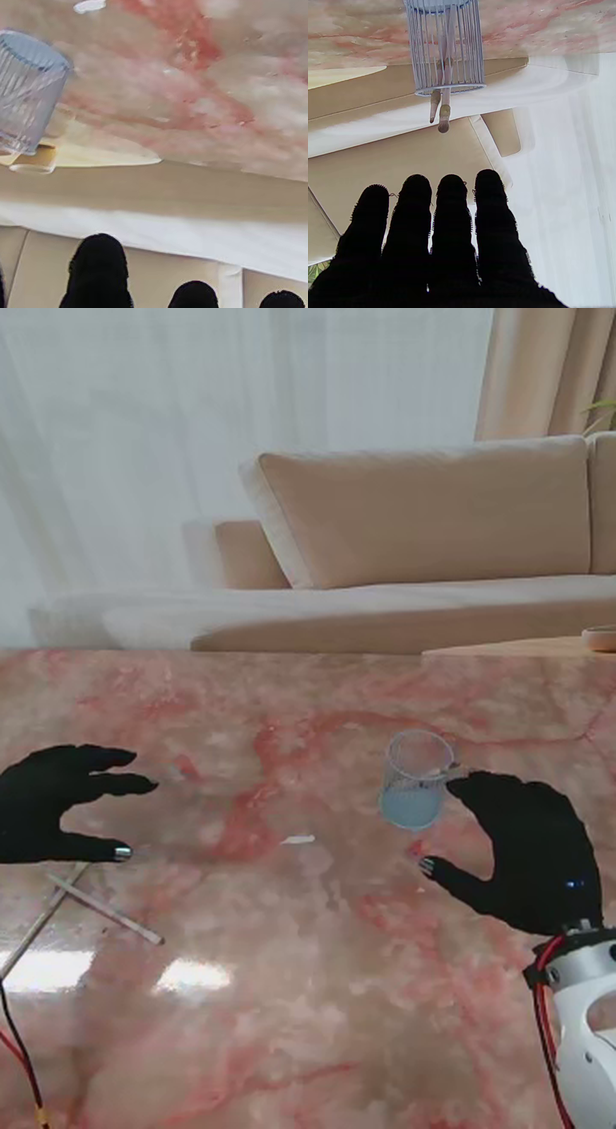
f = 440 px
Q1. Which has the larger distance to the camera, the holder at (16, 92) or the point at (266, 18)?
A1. the holder at (16, 92)

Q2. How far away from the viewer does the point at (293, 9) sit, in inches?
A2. ~10.6 inches

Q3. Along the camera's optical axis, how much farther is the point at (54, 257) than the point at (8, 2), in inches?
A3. ~14.6 inches

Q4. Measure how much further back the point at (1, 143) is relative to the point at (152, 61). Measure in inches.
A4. ~2.8 inches

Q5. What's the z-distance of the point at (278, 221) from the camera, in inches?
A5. ~22.4 inches

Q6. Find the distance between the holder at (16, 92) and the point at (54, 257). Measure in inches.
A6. ~14.9 inches

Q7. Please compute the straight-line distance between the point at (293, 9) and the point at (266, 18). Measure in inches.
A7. ~0.8 inches

